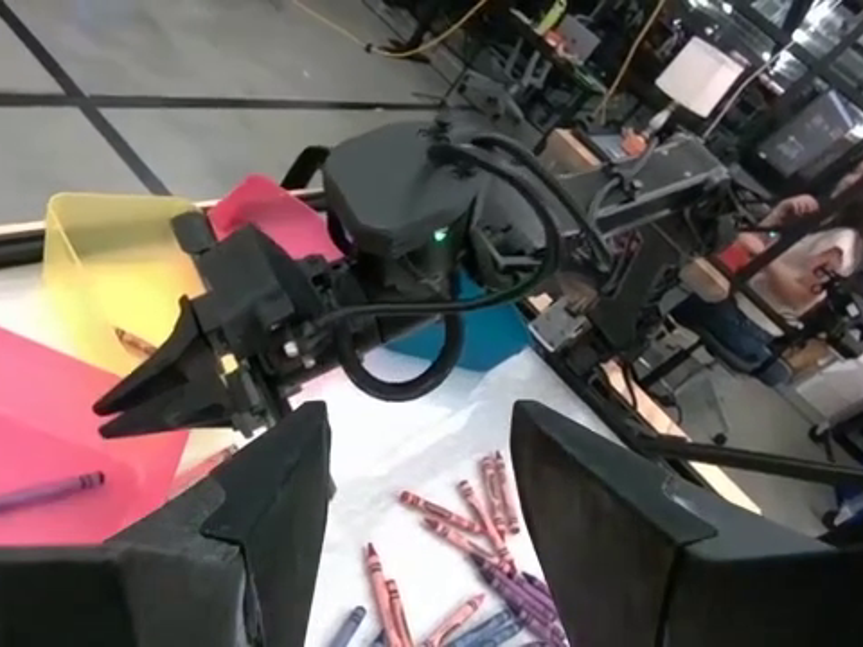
### Which has less clearance from the photo's bottom edge, the blue-grey crayon at (351, 619) or the purple crayon at (51, 491)?
(1) the blue-grey crayon
(2) the purple crayon
1

### If a tracker's offset is estimated x minus true x (rightward positive), and it put the estimate on the blue-grey crayon at (351, 619) when the truth was the purple crayon at (51, 491), is the offset negative or positive?
(1) positive
(2) negative
1

### A guess about which side of the blue-grey crayon at (351, 619) the purple crayon at (51, 491) is on turned out incorrect. Which side was guessed, right or left?
(1) right
(2) left
1

